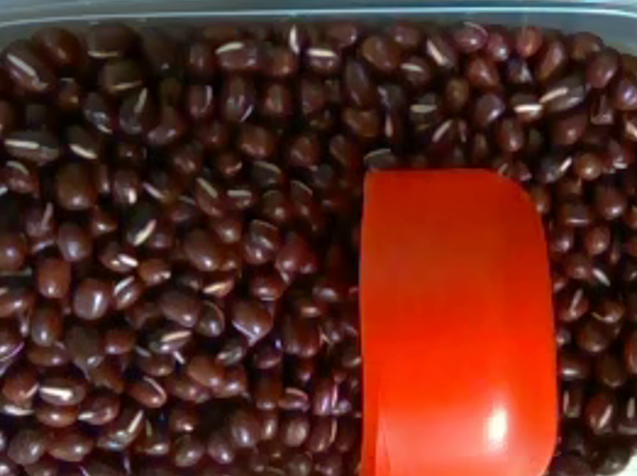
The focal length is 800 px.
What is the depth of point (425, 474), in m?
0.116
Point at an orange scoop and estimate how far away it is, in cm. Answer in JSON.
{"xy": [452, 262], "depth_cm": 11.9}
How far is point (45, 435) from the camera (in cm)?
14.0
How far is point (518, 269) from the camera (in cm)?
12.0
